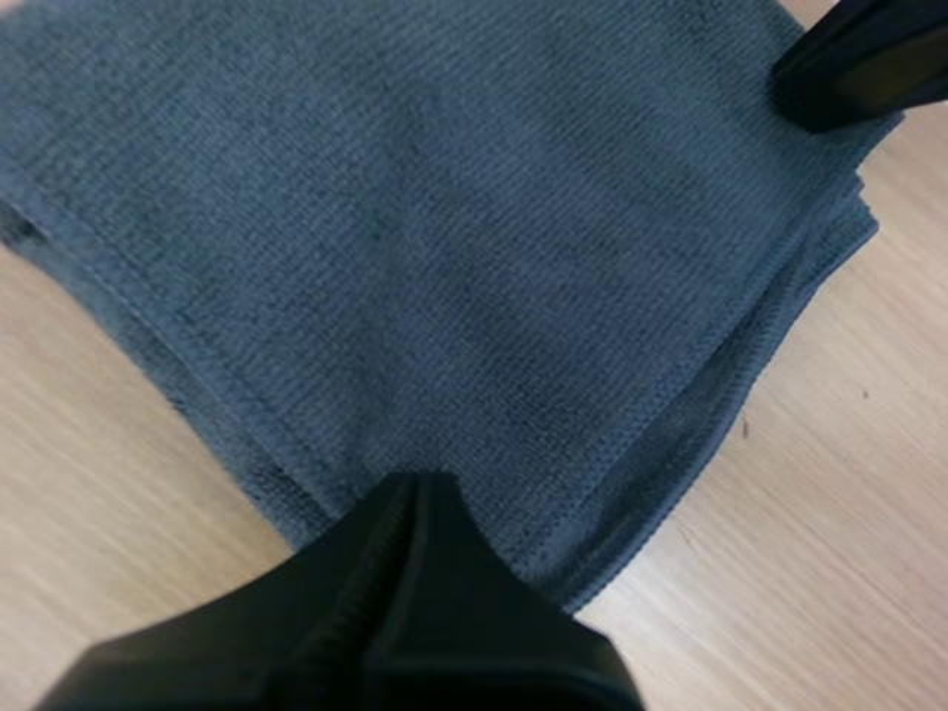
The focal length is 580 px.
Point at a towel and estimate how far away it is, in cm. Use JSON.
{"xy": [446, 252], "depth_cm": 13.1}
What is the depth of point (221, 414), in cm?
12.1
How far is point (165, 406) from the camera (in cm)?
13.7
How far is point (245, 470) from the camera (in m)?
0.122
